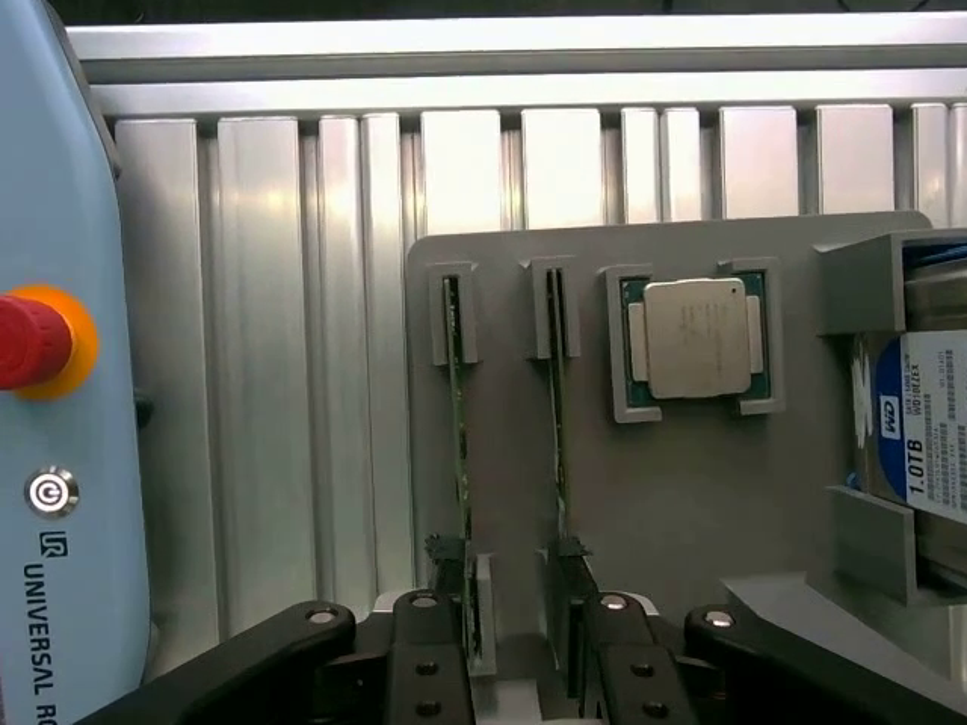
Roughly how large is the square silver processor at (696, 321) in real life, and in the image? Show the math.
True size ≈ 4.4 cm
Edges: (694, 279), (701, 398)
Size in the image = √((701 - 694)² + (398 - 279)²) = 119 px
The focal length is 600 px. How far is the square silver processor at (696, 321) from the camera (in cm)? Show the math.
Distance from the camera = focal length · true size / size in the image = 600 · 4.4 / 119 = 22.2 cm
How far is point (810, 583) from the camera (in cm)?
23.4
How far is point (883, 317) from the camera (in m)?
0.200
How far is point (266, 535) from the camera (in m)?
0.237
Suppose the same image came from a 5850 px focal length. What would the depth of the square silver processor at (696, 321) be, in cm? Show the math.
Distance from the camera = focal length · true size / size in the image = 5850 · 4.4 / 119 = 216.3 cm
